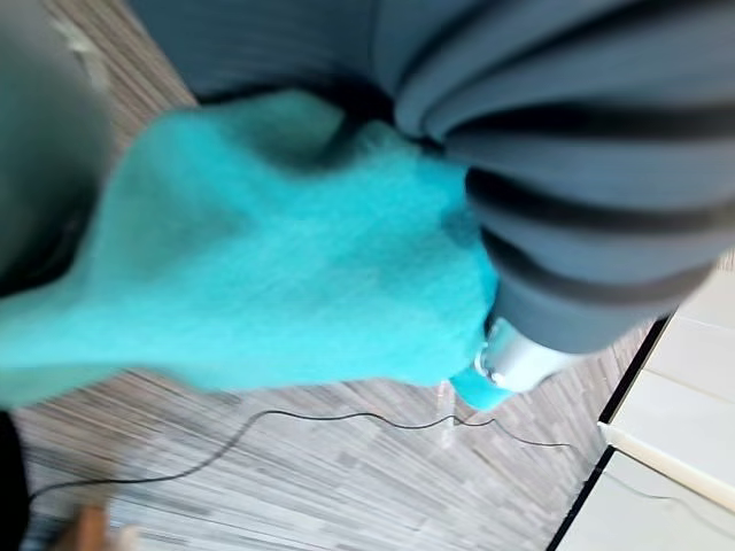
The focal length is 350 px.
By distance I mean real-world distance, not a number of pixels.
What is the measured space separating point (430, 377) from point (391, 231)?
4.4 cm

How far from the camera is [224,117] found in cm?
7.2

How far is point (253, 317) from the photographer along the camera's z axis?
0.282 feet

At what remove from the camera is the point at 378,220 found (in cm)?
7.9

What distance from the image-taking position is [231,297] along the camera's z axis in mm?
83

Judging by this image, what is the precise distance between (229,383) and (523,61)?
100 mm

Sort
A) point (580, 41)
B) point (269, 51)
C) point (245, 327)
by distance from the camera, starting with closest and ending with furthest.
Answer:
1. point (580, 41)
2. point (269, 51)
3. point (245, 327)

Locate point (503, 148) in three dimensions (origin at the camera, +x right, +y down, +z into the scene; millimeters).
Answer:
(20, -22, 55)

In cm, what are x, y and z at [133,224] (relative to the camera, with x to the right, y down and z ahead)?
(-5.4, -1.4, 7.7)

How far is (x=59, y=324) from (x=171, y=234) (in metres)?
0.034

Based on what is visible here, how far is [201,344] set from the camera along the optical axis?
87 millimetres

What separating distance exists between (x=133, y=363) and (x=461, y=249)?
0.091m

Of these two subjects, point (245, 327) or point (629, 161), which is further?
point (245, 327)

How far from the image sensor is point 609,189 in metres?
0.052

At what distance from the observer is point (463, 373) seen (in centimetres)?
10.3

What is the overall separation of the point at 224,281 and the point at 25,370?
6.0 centimetres

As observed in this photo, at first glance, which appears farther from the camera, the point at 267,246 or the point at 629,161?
the point at 267,246

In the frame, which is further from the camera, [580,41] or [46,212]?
[46,212]

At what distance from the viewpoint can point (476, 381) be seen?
10.2 centimetres

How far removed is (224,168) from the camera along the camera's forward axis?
0.074 meters

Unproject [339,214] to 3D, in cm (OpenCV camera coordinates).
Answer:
(-0.9, -1.6, 7.7)

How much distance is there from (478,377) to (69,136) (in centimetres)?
17.1

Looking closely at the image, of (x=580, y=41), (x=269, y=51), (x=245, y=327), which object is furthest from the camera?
(x=245, y=327)
